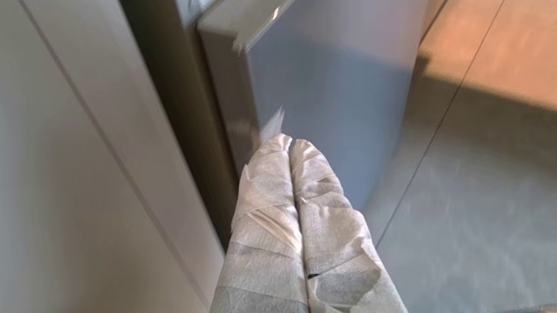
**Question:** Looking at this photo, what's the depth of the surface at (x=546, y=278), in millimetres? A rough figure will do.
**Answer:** 1006 millimeters

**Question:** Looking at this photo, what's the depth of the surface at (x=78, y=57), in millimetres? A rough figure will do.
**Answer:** 287 millimeters

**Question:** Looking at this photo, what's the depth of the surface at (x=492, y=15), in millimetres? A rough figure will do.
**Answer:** 1563 millimeters

